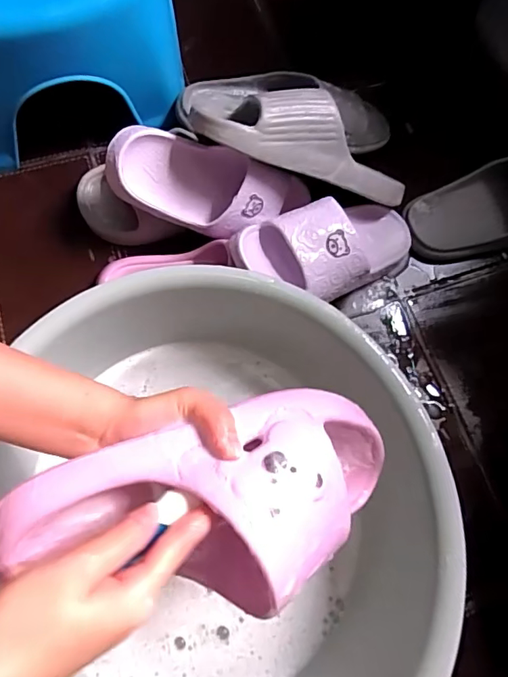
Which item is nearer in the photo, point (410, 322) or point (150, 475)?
point (150, 475)

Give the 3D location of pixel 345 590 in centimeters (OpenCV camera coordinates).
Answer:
(8.1, 22.3, 49.9)

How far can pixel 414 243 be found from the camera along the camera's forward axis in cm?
61.8

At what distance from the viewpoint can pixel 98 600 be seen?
0.26 meters

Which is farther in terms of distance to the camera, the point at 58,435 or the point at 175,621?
the point at 175,621

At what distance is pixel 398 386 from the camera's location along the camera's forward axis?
431 millimetres

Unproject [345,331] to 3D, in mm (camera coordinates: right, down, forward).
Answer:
(78, -9, 439)

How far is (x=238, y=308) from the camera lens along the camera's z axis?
21.03 inches

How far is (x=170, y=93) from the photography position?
1.946 ft

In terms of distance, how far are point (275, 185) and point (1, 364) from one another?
1.119ft

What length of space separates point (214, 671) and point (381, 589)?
0.531ft

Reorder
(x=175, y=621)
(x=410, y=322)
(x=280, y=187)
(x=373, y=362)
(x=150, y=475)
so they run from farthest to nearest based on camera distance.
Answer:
(x=410, y=322) → (x=280, y=187) → (x=175, y=621) → (x=373, y=362) → (x=150, y=475)

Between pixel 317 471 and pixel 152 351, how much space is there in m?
0.27

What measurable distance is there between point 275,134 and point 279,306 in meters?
0.18

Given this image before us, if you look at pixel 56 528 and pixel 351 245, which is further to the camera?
pixel 351 245

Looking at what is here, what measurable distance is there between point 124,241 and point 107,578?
39.4cm

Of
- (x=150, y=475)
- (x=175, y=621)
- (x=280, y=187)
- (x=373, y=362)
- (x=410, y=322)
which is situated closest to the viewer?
(x=150, y=475)

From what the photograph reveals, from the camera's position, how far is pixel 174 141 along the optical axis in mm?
496

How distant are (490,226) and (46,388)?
54.1 centimetres

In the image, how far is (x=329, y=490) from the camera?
1.043 feet

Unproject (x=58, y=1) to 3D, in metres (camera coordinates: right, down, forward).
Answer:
(-0.188, -0.325, 0.427)

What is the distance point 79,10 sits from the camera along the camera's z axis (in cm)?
42.7

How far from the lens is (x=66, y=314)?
41.5cm
